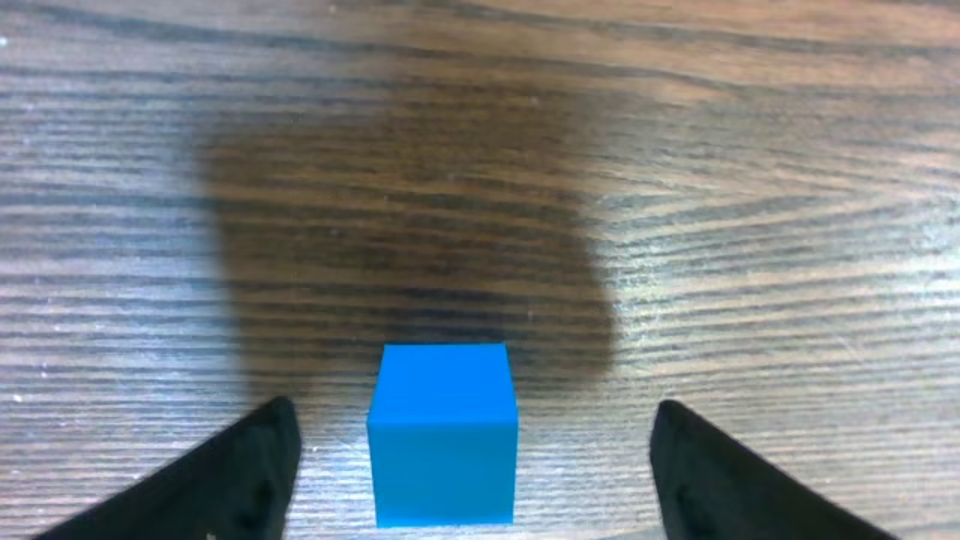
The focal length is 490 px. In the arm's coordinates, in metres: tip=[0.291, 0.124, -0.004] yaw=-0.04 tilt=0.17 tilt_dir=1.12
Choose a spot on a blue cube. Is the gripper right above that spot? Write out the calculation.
Blue cube: pixel (444, 432)
Going straight down, the gripper lands at: (479, 425)
Gap right in the image ≈ -0.006 m
Gap up in the image ≈ 0.009 m
Image right, in the arm's axes = (cos(yaw), sin(yaw)) = (cos(-0.04), sin(-0.04)) = (0.999, -0.040)
Image up, in the arm's axes = (-sin(yaw), cos(yaw)) = (0.040, 0.999)
Move = gap right × image right + gap up × image up = -0.006 × (0.999, -0.040) + 0.009 × (0.040, 0.999) = (-0.006, 0.009) m
Target = tip + move = (0.291, 0.124) + (-0.006, 0.009) = (0.285, 0.133) m
Distance to move = √((-0.006)² + 0.009²) = 0.011 m
Lined up (within 0.02 m)? 0.011 < 0.02, so yes
